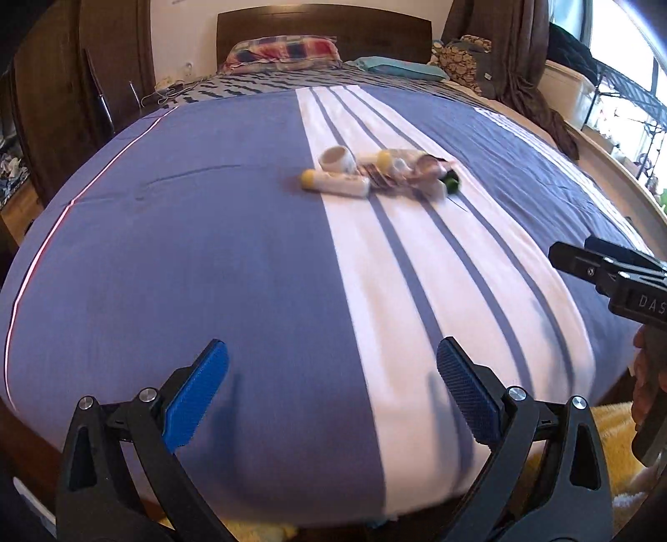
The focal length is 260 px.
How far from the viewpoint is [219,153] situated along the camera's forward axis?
30.3 cm

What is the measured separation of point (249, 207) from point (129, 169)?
0.920ft

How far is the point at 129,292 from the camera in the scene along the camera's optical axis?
0.497 ft

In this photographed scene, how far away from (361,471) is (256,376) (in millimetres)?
74

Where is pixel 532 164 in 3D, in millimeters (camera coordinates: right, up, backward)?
(420, 221, -391)

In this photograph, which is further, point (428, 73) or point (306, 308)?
point (428, 73)

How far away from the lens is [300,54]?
1.003m

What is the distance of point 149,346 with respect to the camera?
0.419 ft

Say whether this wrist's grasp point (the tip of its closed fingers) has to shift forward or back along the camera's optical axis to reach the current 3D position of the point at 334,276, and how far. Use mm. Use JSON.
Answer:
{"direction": "forward", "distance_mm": 40}

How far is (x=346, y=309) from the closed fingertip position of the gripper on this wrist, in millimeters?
27

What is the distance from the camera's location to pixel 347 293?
162mm

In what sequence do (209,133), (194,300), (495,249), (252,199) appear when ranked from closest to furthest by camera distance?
(194,300) → (495,249) → (252,199) → (209,133)

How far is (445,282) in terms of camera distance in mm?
169

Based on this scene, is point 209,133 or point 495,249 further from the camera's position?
point 209,133

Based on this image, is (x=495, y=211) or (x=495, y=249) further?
(x=495, y=211)

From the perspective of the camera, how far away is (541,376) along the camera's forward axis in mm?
118

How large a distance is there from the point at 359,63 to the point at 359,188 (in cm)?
147.3

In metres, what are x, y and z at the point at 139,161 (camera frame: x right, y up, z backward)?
(-0.324, 0.177, -0.306)

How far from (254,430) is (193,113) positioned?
68.8 cm

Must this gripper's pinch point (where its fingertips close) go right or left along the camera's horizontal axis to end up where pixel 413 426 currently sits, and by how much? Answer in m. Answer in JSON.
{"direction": "right", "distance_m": 0.041}

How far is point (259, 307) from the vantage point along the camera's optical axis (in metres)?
0.153

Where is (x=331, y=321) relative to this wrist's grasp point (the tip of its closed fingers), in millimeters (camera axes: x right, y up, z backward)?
(-1, 4, -18)

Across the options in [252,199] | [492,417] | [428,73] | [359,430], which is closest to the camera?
[492,417]

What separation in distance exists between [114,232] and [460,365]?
1.018ft

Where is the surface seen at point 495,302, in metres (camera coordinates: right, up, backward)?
(0.114, -0.023, -0.156)

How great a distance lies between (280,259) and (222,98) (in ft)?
2.417

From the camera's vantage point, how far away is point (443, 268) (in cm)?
17.8
